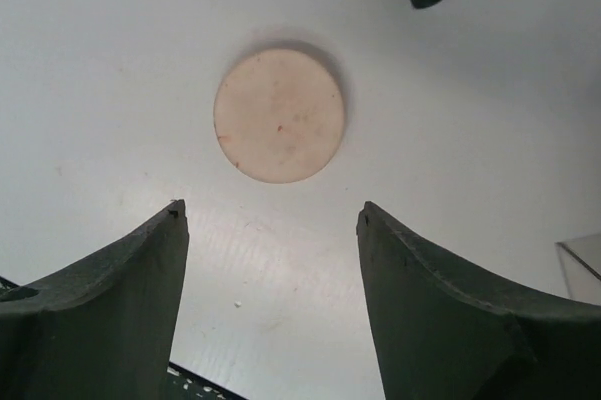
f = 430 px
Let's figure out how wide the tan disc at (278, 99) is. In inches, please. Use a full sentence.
For the tan disc at (278, 99), the width is 3.4 in.
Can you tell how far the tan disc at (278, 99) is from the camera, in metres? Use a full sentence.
The tan disc at (278, 99) sits 0.279 m from the camera.
